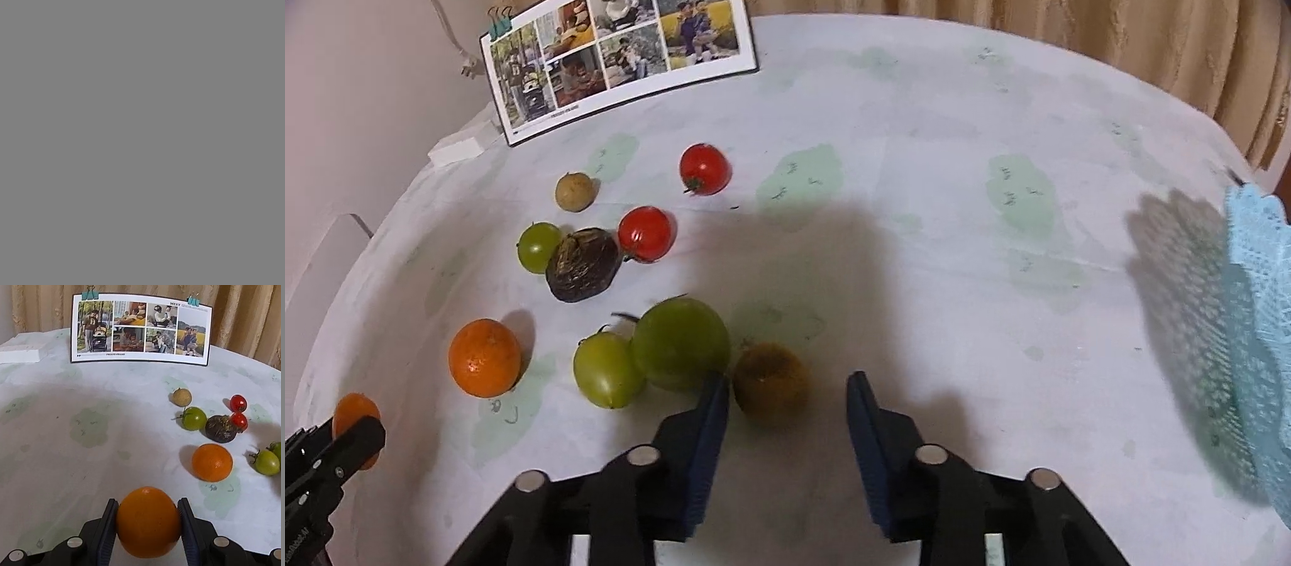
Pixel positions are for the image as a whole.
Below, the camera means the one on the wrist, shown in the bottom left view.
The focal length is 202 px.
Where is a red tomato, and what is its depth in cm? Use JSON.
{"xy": [239, 419], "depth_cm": 24.5}
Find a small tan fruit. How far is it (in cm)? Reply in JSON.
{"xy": [182, 397], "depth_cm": 26.6}
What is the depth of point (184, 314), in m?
0.345
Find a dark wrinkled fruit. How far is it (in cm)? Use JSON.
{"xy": [221, 429], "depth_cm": 22.5}
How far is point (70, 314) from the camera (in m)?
0.743
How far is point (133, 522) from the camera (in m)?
0.097
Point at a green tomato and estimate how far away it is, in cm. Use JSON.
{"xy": [194, 418], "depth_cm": 23.0}
